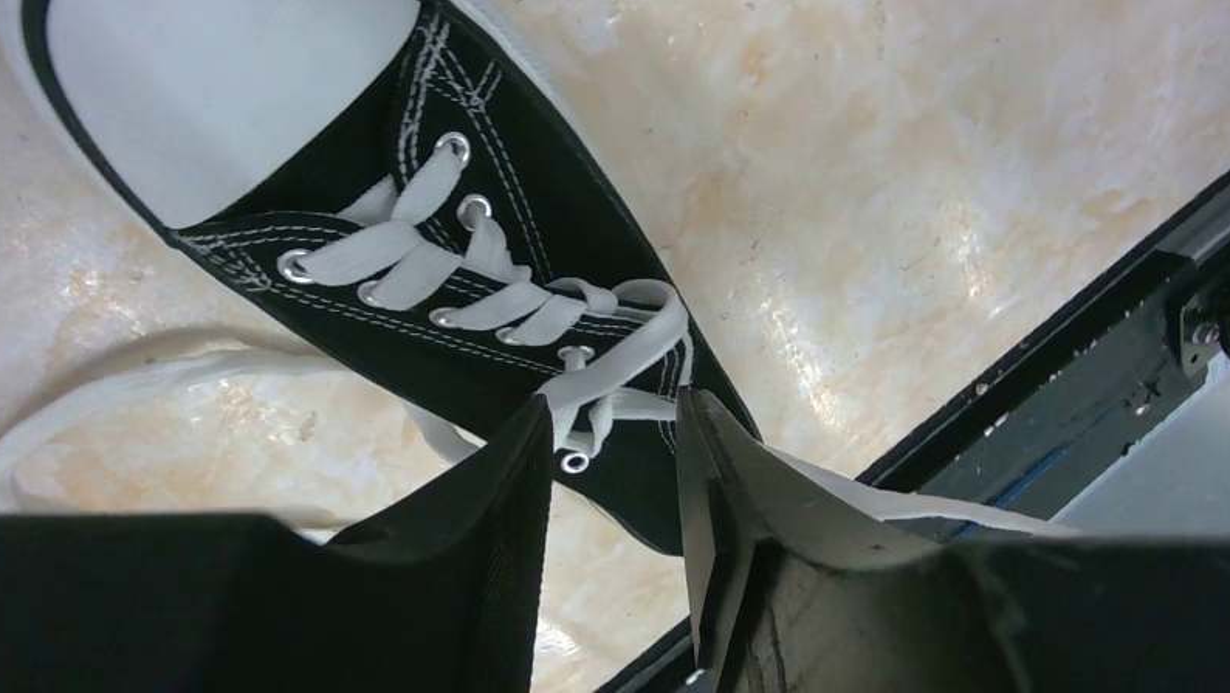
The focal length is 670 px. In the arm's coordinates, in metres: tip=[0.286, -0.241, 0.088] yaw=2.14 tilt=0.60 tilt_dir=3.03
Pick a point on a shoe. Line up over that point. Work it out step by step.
Shoe: at (295, 95)
Spot straight below the gripper: (591, 369)
Offset right in the picture ≈ -0.055 m
Offset up in the picture ≈ 0.066 m
Picture right, in the arm's axes = (cos(yaw), sin(yaw)) = (cos(2.14), sin(2.14)) = (-0.539, 0.842)
Picture up, in the arm's axes = (-sin(yaw), cos(yaw)) = (-0.842, -0.539)
Move = offset right * picture right + offset up * picture up = -0.055 * (-0.539, 0.842) + 0.066 * (-0.842, -0.539) = (-0.026, -0.082) m
Target = tip + move = (0.286, -0.241) + (-0.026, -0.082) = (0.260, -0.323) m
Length of the move = sqrt((-0.026)^2 + (-0.082)^2) = 0.086 m
Already lined up (within 0.02 m)? 0.086 >= 0.02, so no
